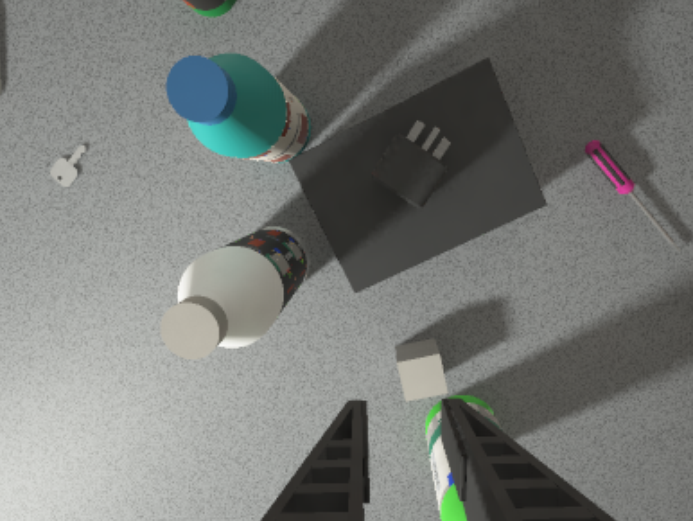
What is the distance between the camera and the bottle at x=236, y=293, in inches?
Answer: roughly 9.8 inches
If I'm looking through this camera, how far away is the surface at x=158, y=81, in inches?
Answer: roughly 15.1 inches
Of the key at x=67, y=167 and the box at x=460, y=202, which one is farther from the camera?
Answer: the key
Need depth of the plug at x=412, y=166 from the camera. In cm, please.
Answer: roughly 29.1 centimetres
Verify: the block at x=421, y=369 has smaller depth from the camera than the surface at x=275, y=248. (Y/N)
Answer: N
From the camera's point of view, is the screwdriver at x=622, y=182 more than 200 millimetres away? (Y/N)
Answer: Y
